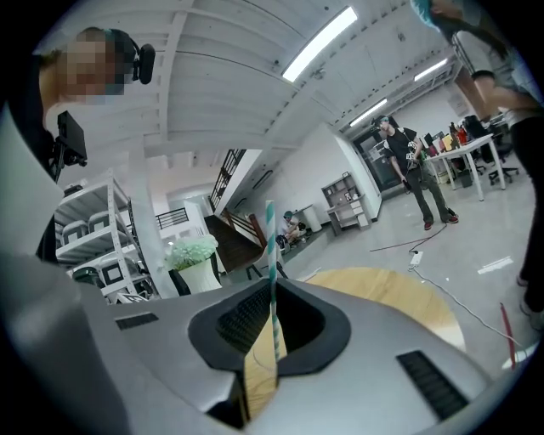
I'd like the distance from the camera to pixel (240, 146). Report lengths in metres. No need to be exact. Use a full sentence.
The z-distance from the camera to pixel (240, 146) is 2.5 meters.
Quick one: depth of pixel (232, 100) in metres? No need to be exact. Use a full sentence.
The depth at pixel (232, 100) is 1.6 meters.
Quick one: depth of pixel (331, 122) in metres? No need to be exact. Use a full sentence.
Pixel (331, 122) sits 3.1 meters from the camera.
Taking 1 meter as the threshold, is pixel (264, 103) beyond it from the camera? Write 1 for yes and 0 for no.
1
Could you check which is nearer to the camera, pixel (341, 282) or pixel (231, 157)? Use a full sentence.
Between pixel (341, 282) and pixel (231, 157), the one that comes first in depth is pixel (341, 282).
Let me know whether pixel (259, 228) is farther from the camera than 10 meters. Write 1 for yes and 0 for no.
0
